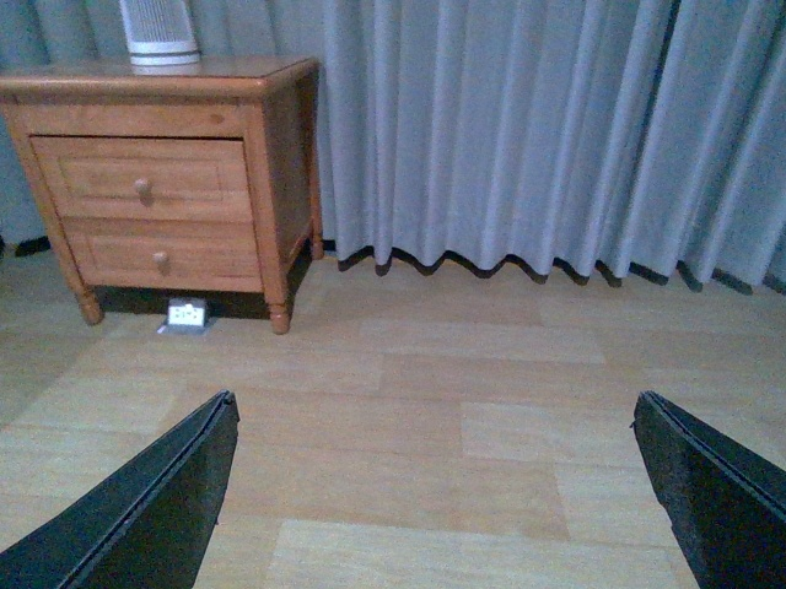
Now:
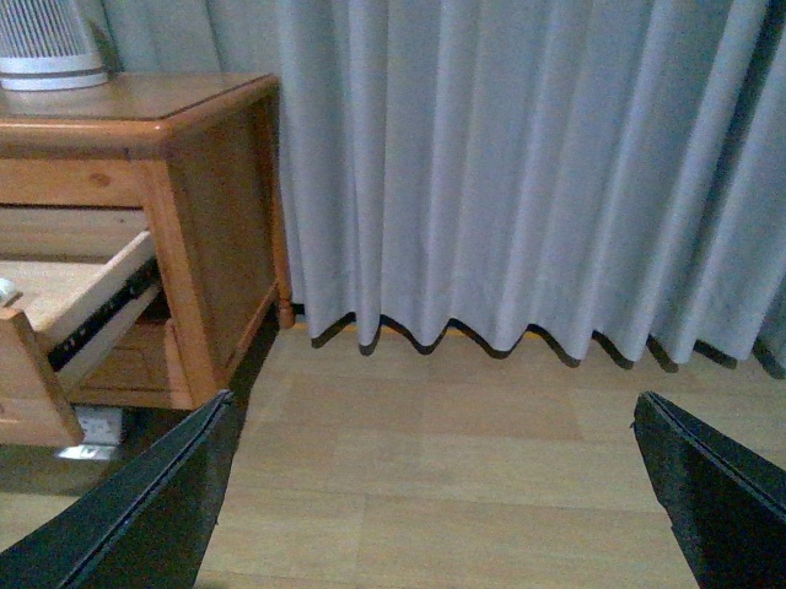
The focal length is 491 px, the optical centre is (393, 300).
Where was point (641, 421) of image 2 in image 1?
on the gripper
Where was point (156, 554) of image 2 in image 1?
on the gripper
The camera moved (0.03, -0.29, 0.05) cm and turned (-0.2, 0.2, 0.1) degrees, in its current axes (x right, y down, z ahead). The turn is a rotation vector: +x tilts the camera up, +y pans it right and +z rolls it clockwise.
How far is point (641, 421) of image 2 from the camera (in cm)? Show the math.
Match in image 1: it moves with the camera, so can't triangulate
Estimated depth ≈ 9.9 cm
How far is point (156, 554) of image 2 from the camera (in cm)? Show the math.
Match in image 1: it moves with the camera, so can't triangulate
Estimated depth ≈ 7.3 cm
